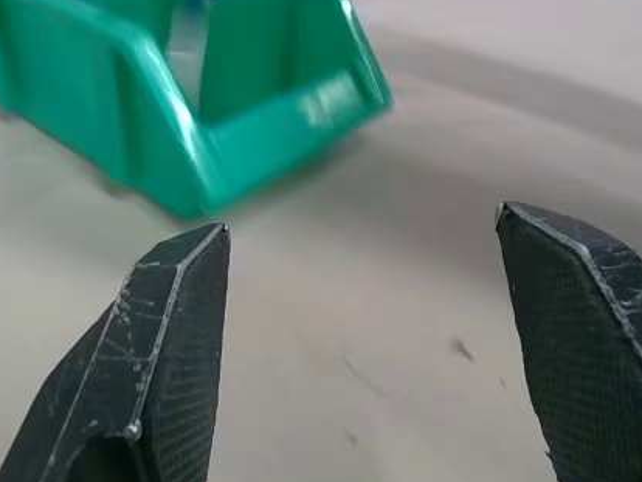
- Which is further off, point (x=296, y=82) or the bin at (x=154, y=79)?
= point (x=296, y=82)
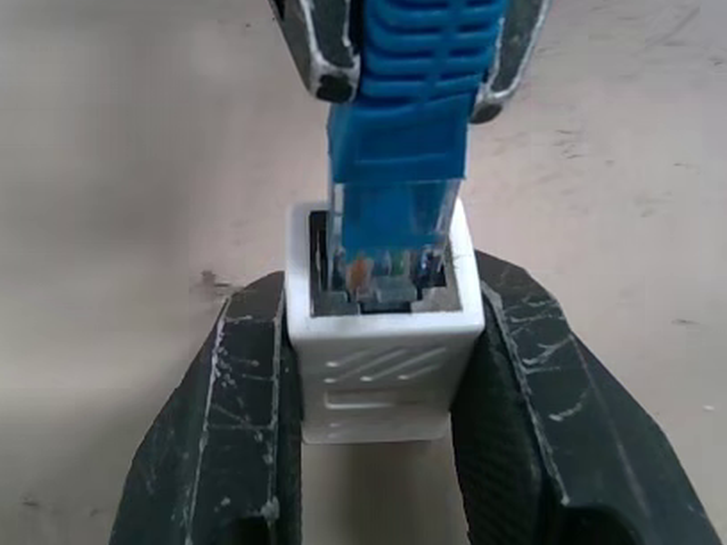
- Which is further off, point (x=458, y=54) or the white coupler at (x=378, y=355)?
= white coupler at (x=378, y=355)
